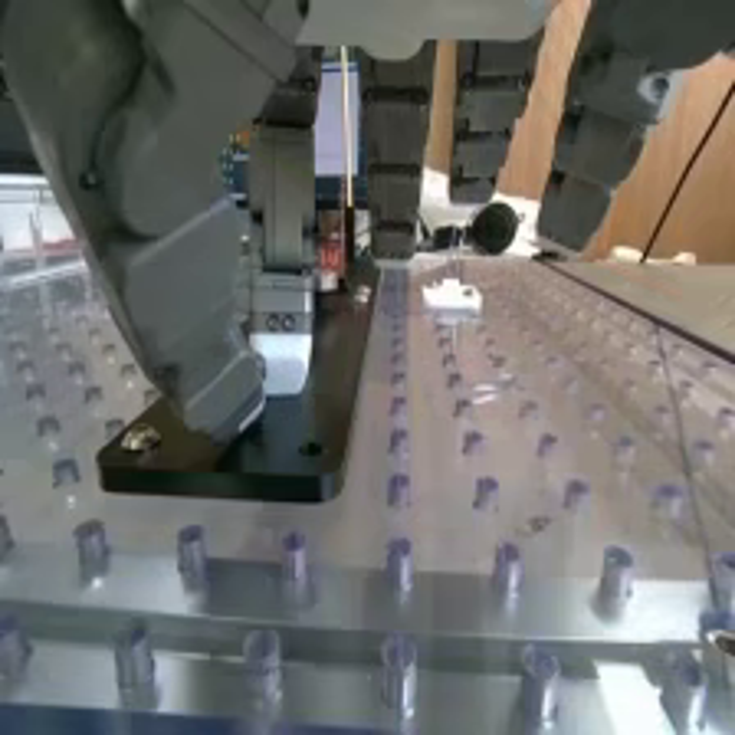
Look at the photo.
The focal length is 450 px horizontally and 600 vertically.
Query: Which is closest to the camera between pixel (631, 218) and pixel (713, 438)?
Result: pixel (713, 438)
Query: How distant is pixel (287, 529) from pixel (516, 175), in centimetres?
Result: about 278 cm
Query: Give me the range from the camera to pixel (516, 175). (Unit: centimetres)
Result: about 261 cm
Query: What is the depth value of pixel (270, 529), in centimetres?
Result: about 11 cm
